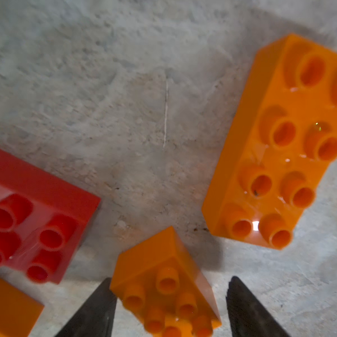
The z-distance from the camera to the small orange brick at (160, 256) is 7.4 cm.
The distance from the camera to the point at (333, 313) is 10.8 cm.
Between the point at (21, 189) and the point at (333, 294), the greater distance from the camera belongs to the point at (333, 294).
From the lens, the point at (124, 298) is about 7.2 cm away.
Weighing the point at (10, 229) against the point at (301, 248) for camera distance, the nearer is the point at (10, 229).
